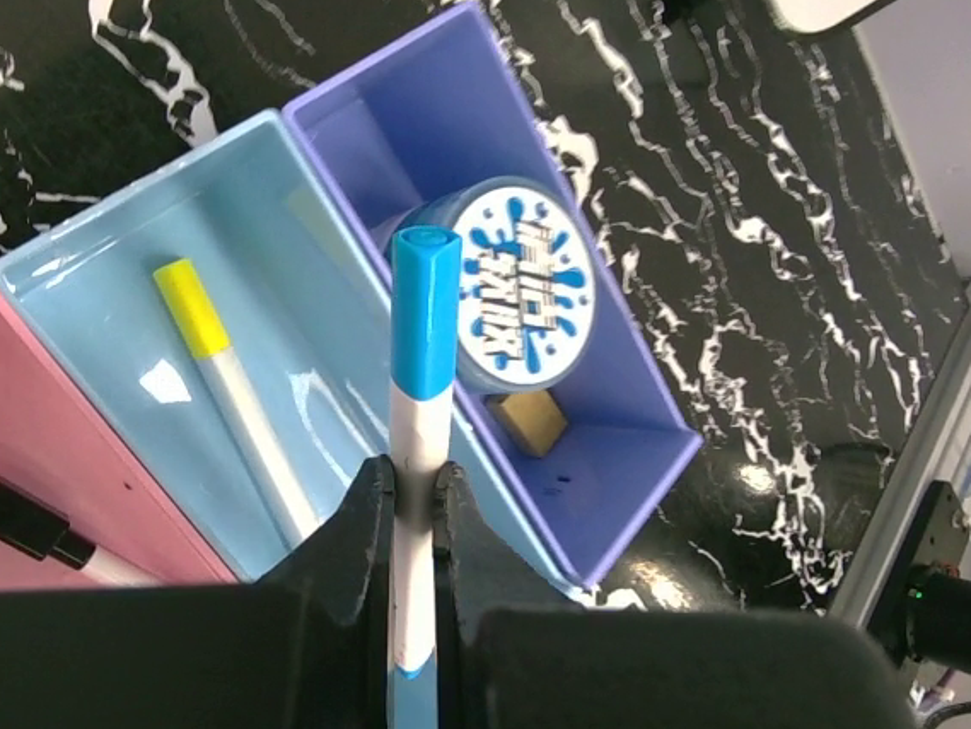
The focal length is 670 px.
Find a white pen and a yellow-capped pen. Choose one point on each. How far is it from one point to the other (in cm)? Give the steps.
White pen: pixel (427, 253), depth ≈ 11.2 cm
Yellow-capped pen: pixel (180, 285), depth ≈ 20.4 cm
Difference across the image ≈ 7.6 cm
Depth difference = 20.4 − 11.2 = 9.2 cm
Straight-line distance = √(difference across the image² + depth difference²) = √(7.6² + 9.2²) = 11.9 cm
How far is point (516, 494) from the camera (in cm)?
20.2
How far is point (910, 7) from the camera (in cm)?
43.9
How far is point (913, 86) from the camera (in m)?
0.457
